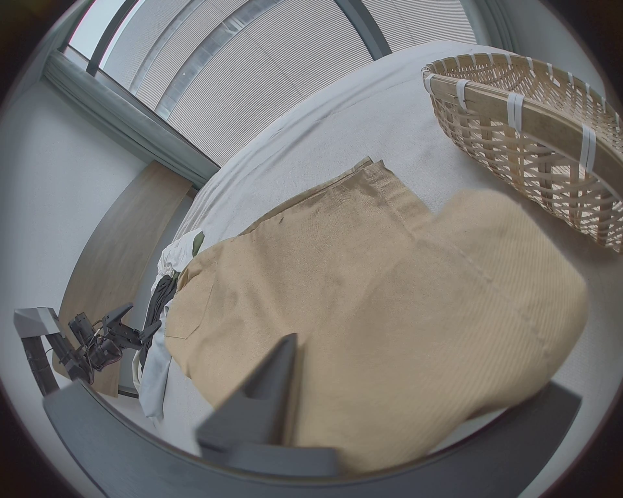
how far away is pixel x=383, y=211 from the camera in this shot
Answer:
Approx. 14.6 centimeters.
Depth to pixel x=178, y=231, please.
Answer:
Approx. 85.6 centimeters.
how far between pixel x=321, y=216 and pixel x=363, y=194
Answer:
Approx. 5.3 centimeters.
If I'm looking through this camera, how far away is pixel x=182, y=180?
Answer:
Approx. 108.3 centimeters.
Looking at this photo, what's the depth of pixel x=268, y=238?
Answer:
Approx. 21.9 centimeters.
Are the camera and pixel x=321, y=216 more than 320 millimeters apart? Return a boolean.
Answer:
False
